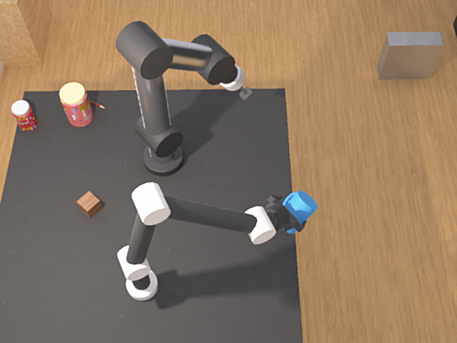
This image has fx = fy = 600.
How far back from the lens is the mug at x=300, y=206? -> Approximately 176 centimetres.
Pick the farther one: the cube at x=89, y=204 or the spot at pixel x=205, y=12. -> I think the spot at pixel x=205, y=12.
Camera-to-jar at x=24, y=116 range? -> Somewhere near 200 centimetres.
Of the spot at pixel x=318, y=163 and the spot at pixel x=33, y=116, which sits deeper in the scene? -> Farther: the spot at pixel x=318, y=163
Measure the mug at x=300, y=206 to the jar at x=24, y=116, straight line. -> approx 97 centimetres
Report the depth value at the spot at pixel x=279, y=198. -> About 180 centimetres.
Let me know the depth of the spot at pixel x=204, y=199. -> 193 centimetres or so.
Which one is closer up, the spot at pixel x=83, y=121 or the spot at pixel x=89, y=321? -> It's the spot at pixel x=89, y=321.
